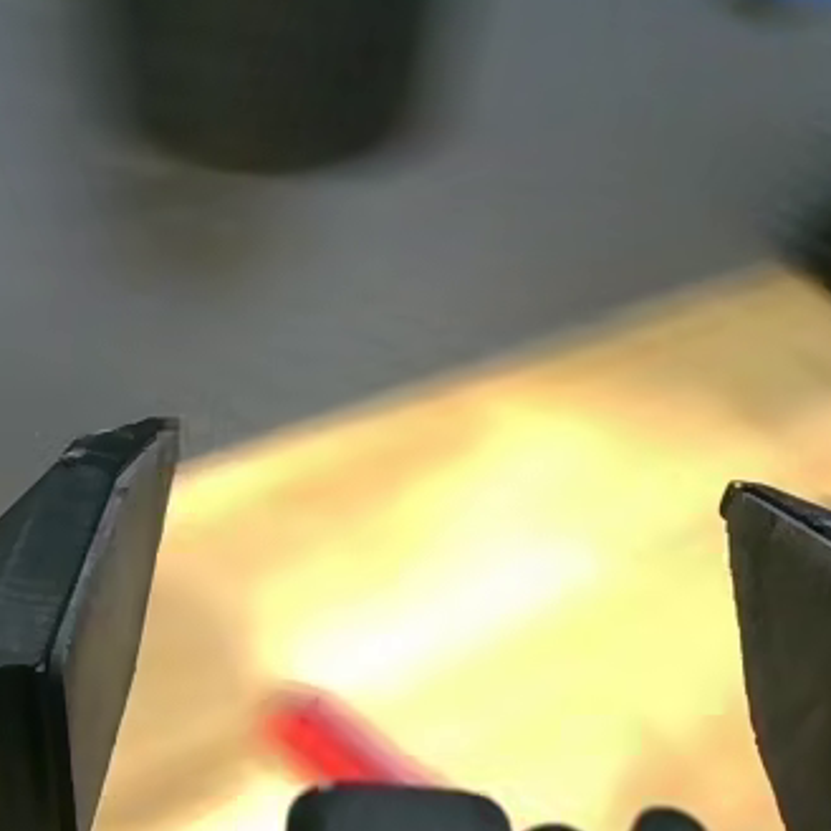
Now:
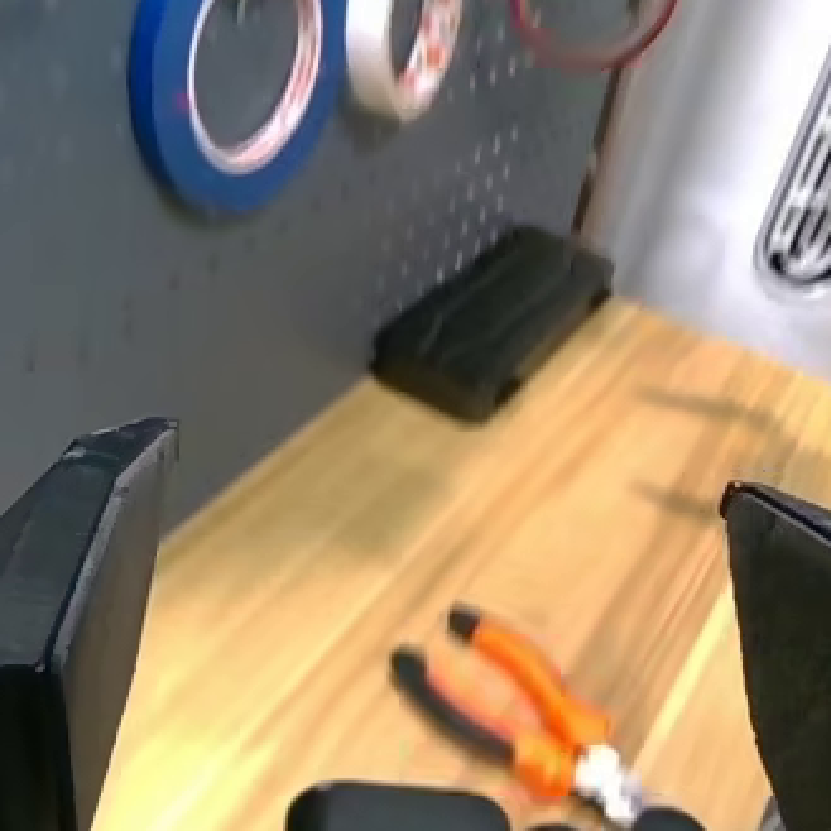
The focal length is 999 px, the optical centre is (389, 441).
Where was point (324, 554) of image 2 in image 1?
[710, 415]
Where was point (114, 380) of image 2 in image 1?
[579, 154]
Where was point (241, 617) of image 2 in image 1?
[616, 448]
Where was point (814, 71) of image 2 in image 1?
out of view
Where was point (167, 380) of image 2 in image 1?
[621, 177]
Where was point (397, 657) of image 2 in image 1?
hidden
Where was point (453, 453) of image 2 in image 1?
out of view
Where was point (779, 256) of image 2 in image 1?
out of view
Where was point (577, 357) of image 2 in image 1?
out of view
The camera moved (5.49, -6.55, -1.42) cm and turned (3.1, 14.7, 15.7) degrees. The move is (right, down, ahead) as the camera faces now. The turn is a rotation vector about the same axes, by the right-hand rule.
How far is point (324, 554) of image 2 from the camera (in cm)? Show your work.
Match in image 1: (710, 415)
Lens distortion: small
With the camera's turn undone = (710, 415) rotated by (-3.1, -14.7, -15.7) degrees = (435, 421)
Disparity in y = 421 - 554 = -133 px
Pixels from centre = 421 - 441 = -20 px
Depth = (focal length × move down - pixels from centre × move ahead) / disparity = (999 × (-6.55) - (-20) × (-1.42)) / (-133) = (-6543.45 - 28.4) / (-133) = -6571.85 / (-133) = 49.4 cm
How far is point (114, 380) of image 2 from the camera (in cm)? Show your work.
Match in image 1: (579, 154)
Lens distortion: small
With the camera's turn undone = (579, 154) rotated by (-3.1, -14.7, -15.7) degrees = (247, 208)
Disparity in y = 208 - 380 = -172 px
Pixels from centre = 208 - 441 = -233 px
Depth = (focal length × move down - pixels from centre × move ahead) / disparity = (999 × (-6.55) - (-233) × (-1.42)) / (-172) = (-6543.45 - 330.86) / (-172) = -6874.31 / (-172) = 40.0 cm
